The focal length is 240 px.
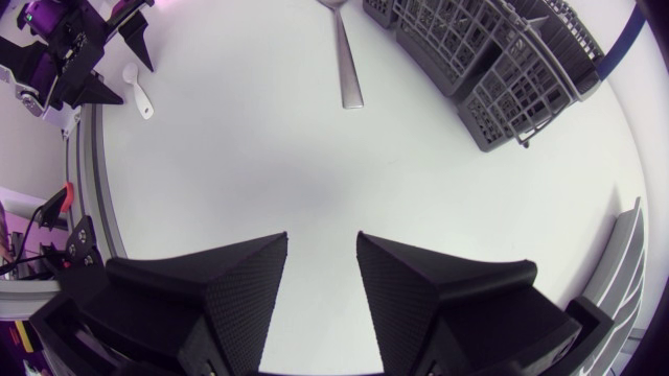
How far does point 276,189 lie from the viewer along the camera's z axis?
0.186 m

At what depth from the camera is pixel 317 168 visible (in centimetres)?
18.7

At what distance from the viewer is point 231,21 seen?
0.237 metres

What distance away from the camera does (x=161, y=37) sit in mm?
250

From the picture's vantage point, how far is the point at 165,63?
233 mm

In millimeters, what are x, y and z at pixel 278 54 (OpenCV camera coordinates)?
(-47, -123, 215)

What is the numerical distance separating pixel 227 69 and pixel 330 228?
19.0cm

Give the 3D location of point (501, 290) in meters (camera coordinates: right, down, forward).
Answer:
(0.044, 0.029, 0.042)

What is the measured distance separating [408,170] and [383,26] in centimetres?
15.9

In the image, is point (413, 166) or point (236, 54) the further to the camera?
point (236, 54)

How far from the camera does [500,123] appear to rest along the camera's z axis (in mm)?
137

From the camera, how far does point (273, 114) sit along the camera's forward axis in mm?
200

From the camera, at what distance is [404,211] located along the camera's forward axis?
6.88 inches

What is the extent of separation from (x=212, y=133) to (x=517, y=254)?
30.7 centimetres

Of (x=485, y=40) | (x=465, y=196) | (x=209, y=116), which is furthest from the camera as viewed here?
(x=209, y=116)

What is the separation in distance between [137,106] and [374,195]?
0.980 ft

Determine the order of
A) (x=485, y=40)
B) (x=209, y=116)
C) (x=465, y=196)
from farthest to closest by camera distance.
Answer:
1. (x=209, y=116)
2. (x=465, y=196)
3. (x=485, y=40)

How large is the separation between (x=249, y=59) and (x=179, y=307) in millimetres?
236

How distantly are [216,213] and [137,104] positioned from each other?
0.196m

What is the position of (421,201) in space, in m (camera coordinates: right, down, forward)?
(0.076, 0.020, 0.175)

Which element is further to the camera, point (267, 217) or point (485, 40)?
point (267, 217)

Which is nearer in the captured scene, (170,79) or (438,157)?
(438,157)

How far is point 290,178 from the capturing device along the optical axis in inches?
7.36
